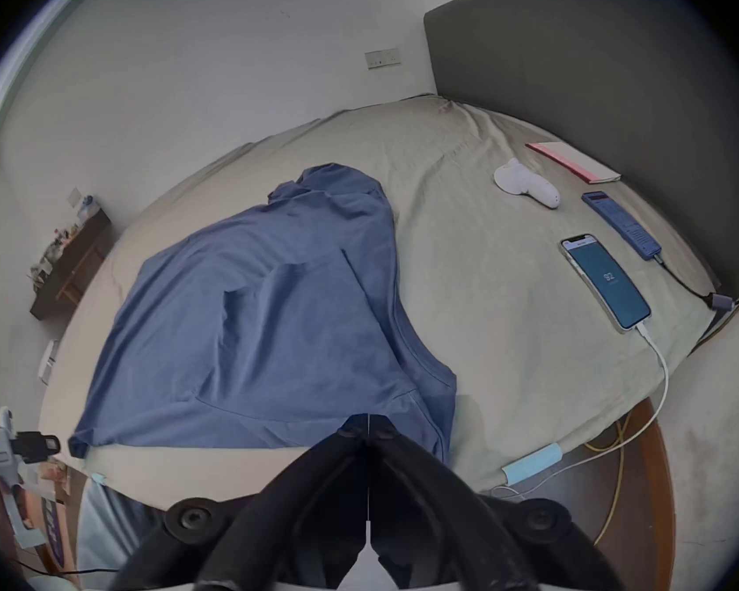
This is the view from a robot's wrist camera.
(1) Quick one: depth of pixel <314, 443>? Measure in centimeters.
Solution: approximately 18.7 cm
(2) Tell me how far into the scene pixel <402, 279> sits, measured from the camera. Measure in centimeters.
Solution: approximately 28.3 cm
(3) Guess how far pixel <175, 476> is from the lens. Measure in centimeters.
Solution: approximately 17.4 cm
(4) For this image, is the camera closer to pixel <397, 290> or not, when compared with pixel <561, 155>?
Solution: yes
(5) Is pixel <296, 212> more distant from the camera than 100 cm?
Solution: no
